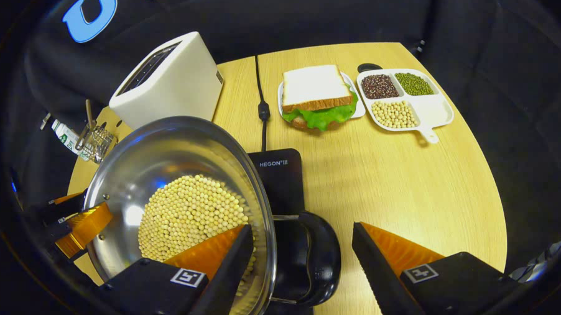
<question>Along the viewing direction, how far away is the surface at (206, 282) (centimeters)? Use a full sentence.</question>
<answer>The surface at (206, 282) lies at roughly 7 cm from the camera.</answer>
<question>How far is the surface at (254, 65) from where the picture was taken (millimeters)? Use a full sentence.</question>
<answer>The surface at (254, 65) sits 452 mm from the camera.</answer>
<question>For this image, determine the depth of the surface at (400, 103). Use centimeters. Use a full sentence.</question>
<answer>In camera coordinates, the surface at (400, 103) has a depth of 26 cm.</answer>
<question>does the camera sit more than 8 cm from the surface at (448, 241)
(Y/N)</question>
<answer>Y</answer>
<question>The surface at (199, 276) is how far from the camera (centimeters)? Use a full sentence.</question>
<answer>Seen from the camera, the surface at (199, 276) lies at a depth of 7 cm.</answer>
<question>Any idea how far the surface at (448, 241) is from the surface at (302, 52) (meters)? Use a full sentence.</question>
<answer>The 3D distance between the surface at (448, 241) and the surface at (302, 52) comes to 0.53 m.</answer>
